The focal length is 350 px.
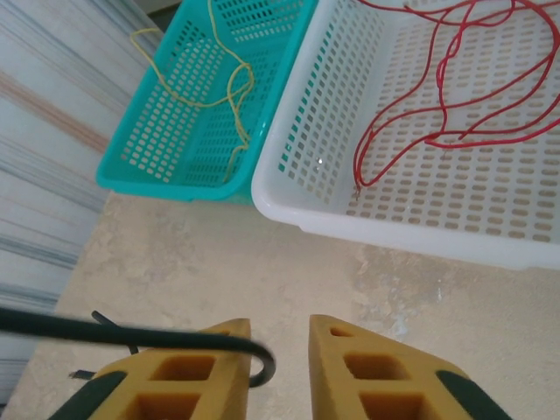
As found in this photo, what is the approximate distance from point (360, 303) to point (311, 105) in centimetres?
19.5

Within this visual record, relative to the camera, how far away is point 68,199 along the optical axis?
2.071ft

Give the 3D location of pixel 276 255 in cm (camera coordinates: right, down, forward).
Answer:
(-0.1, 5.4, 38.6)

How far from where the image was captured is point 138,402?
59 mm

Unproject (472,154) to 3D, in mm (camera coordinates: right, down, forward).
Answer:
(179, -49, 314)

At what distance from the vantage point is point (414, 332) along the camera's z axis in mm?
286

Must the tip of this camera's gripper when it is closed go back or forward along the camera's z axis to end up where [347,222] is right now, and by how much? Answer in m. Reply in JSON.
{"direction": "forward", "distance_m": 0.146}

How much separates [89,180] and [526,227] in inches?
26.90

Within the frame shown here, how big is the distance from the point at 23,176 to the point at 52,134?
8.7 cm

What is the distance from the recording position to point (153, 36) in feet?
2.332

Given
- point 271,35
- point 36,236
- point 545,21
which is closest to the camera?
point 545,21

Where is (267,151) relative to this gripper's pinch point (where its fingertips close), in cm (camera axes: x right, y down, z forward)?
(-1.0, -8.4, 21.3)

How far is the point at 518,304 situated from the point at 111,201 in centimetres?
60.0

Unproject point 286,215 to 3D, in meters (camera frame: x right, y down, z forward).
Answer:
(0.007, 0.006, 0.269)

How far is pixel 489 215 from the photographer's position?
0.287 m

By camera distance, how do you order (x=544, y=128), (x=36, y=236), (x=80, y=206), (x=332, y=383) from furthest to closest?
(x=80, y=206) → (x=36, y=236) → (x=544, y=128) → (x=332, y=383)

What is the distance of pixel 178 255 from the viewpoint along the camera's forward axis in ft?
1.534

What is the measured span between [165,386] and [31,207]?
661 millimetres

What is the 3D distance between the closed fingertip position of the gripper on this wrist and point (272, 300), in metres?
0.280

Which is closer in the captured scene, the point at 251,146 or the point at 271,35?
the point at 251,146

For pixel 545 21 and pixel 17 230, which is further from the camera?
pixel 17 230

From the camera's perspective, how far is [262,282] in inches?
15.03

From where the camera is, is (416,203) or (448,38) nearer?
(416,203)

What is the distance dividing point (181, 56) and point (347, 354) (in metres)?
0.557

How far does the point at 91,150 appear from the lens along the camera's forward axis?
656 millimetres

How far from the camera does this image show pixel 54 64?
590 mm

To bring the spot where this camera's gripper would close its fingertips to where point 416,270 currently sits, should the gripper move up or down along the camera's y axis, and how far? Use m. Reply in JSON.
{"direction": "down", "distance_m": 0.022}
